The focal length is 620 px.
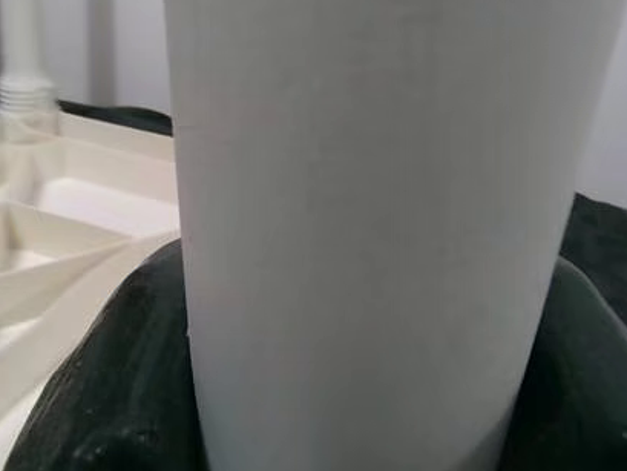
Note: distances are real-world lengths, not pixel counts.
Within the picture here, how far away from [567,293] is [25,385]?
27.1 cm

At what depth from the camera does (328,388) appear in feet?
0.191

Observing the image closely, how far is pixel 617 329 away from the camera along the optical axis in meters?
0.063

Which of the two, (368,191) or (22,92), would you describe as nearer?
(368,191)

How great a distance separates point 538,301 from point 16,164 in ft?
1.616

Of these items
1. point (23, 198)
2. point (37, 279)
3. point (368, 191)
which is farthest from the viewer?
point (23, 198)

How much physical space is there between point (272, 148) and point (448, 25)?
19 millimetres

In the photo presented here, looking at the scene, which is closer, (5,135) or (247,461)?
(247,461)

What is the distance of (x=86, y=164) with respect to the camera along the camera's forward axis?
0.490 metres

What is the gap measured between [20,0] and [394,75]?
1.634 feet

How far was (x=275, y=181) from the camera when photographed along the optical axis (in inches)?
2.10

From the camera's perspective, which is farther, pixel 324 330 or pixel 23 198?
pixel 23 198

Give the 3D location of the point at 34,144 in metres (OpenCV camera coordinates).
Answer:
(-0.232, -0.075, 0.496)

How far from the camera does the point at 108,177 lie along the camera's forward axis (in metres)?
0.483

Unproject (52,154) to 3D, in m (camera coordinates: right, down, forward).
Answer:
(-0.215, -0.067, 0.495)

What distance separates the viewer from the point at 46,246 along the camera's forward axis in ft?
1.218

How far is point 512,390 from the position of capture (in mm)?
65

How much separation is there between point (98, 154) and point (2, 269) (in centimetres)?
15.5

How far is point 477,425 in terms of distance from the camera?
0.063 meters

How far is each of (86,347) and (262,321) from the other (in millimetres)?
20

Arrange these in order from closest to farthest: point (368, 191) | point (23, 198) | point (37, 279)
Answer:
point (368, 191) < point (37, 279) < point (23, 198)

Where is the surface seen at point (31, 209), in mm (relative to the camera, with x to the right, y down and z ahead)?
(-174, -16, 372)

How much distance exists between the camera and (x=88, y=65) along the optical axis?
2.047ft
